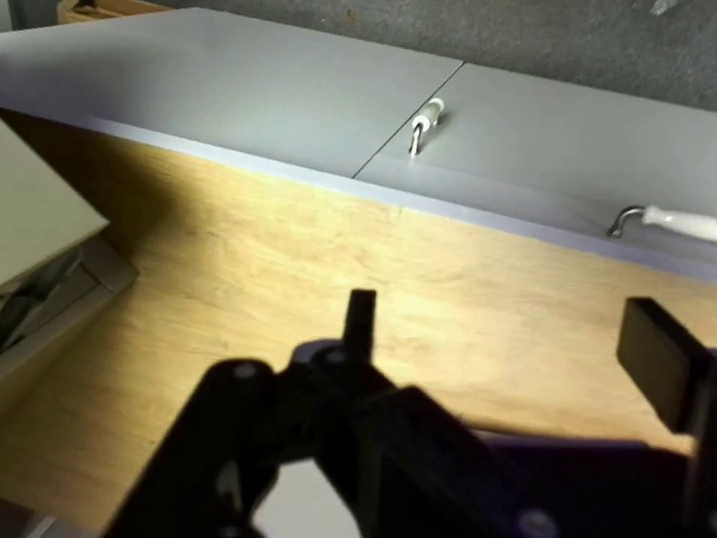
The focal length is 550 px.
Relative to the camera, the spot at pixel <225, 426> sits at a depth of 3.8 inches.
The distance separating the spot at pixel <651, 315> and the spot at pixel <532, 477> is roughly 3.5 inches.
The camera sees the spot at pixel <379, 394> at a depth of 4.0 inches.
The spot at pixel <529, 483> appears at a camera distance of 2.9 inches.
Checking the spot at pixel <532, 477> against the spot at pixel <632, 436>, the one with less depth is the spot at pixel <532, 477>.
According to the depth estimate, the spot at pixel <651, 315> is 5.7 inches from the camera.
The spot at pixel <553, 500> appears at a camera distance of 2.8 inches.
